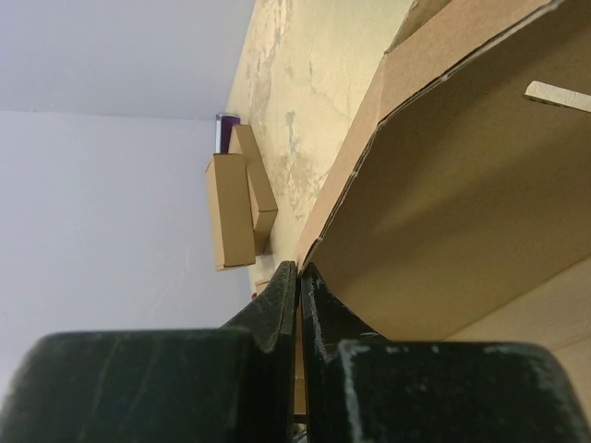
Can you confirm the box at pixel (231, 217) lies to the right of the end effector? Yes or no?

No.

Is the gripper going to be short of the box at pixel (231, 217) even after moving 560 millimetres in the direction it points? Yes or no?

No.

